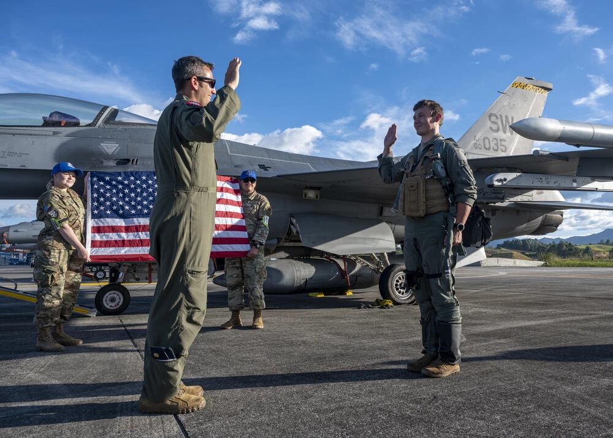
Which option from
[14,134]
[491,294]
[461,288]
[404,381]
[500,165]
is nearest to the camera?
[404,381]

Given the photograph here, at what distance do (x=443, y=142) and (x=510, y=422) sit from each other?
2.04m

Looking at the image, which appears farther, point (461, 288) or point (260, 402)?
point (461, 288)

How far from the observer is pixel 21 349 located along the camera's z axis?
397cm

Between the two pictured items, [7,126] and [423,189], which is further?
[7,126]

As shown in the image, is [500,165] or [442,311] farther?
[500,165]

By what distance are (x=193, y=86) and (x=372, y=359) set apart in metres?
2.49

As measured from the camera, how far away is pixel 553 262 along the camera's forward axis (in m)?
47.5

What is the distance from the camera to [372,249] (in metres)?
7.75

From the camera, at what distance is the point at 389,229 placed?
8.27m

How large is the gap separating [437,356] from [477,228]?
3.70ft

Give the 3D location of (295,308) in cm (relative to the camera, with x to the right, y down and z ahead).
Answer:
(-20, 155, 724)

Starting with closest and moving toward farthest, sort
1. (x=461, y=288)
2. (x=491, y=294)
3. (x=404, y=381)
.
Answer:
(x=404, y=381) → (x=491, y=294) → (x=461, y=288)

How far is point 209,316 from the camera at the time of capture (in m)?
6.15

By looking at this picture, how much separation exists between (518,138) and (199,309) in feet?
36.7

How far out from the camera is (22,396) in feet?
8.39

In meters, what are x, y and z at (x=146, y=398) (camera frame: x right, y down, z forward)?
(-0.87, 0.97, 2.26)

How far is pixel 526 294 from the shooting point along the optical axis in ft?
30.9

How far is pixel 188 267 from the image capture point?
2301mm

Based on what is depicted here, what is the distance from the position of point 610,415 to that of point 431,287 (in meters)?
1.29

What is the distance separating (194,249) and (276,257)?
6588 millimetres

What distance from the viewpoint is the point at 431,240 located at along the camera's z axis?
10.4 ft

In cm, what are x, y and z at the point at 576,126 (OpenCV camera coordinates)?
(419, -143, 648)
